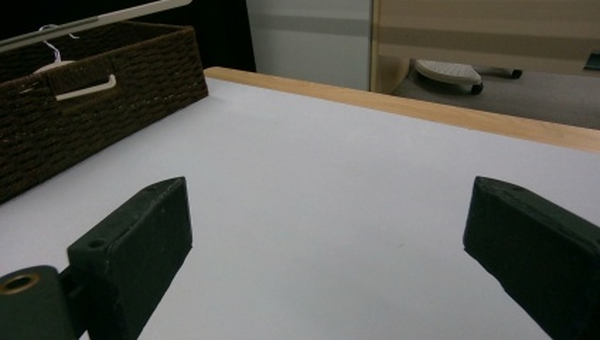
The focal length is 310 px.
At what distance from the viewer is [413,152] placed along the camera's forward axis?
36.9cm

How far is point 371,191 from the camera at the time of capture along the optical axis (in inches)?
12.72

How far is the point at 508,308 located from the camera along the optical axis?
0.215 m

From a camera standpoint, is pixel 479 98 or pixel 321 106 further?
pixel 479 98

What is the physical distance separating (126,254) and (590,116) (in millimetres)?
1976

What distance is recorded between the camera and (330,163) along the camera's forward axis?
36.8cm

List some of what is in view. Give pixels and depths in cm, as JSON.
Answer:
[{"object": "basket", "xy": [91, 121], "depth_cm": 41.7}]

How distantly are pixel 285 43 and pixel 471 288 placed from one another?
1635 millimetres

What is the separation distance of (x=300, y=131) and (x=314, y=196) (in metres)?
0.137

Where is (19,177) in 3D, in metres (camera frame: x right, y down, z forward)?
(-0.339, 0.008, 0.369)

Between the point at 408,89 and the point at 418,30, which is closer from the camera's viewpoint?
the point at 418,30

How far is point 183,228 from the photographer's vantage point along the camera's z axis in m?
0.093

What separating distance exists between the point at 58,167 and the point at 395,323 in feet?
1.445

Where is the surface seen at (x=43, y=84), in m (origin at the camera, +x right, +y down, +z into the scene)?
(-0.305, -0.103, 0.363)

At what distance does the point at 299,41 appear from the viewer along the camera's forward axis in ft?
5.279

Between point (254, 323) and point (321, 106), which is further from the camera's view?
point (321, 106)

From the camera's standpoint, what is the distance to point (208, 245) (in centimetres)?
28.8

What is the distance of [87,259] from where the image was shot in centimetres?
6.1
